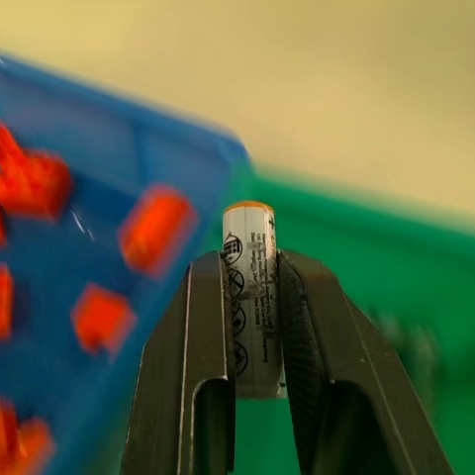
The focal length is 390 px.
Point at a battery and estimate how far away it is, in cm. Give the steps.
Position in the image: (251, 298)
Edge pixels: (246, 203), (259, 398)
Size in pixels = √((259 − 246)² + (398 − 203)²) = 195 px
Actual size ≈ 4.5 cm
Depth = focal length × actual size / size in pixels = 390 × 4.5 / 195 = 9.0 cm
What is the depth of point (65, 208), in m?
0.218
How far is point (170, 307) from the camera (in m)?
0.072
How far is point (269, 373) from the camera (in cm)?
8.3
